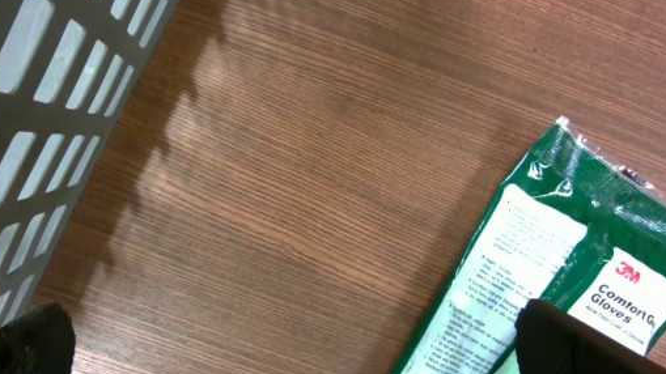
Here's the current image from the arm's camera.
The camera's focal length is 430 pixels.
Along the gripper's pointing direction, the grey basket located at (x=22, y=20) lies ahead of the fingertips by 3.8 cm.
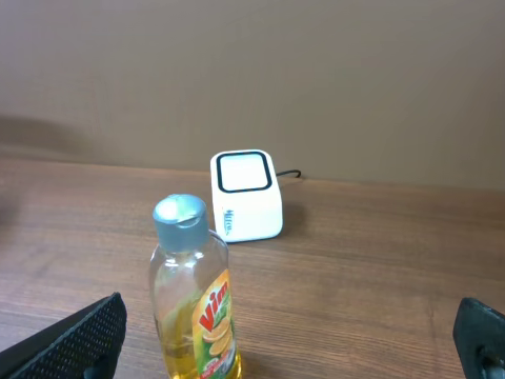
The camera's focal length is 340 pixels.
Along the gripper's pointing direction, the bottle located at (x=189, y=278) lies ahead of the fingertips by 9.4 cm.
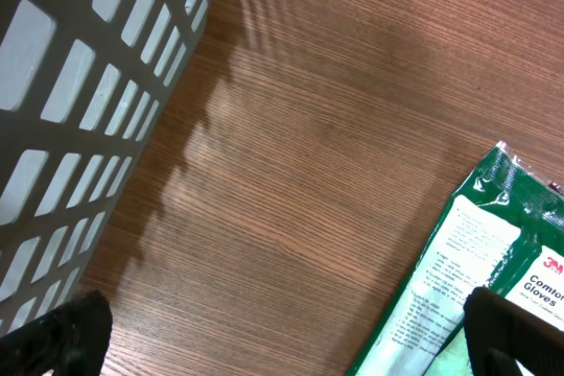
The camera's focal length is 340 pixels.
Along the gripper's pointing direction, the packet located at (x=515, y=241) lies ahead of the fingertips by 13.1 cm.
